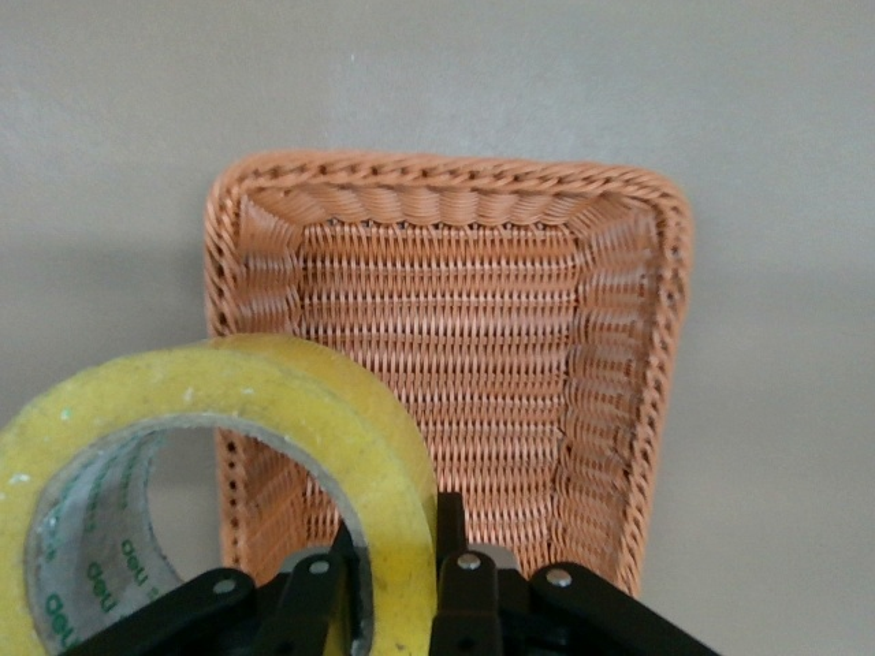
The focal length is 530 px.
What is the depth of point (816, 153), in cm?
33.3
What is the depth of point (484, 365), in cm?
33.4
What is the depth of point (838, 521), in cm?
39.9
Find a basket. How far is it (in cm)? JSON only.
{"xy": [509, 293], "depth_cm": 32.5}
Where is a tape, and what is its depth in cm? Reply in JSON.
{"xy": [84, 561], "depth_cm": 13.5}
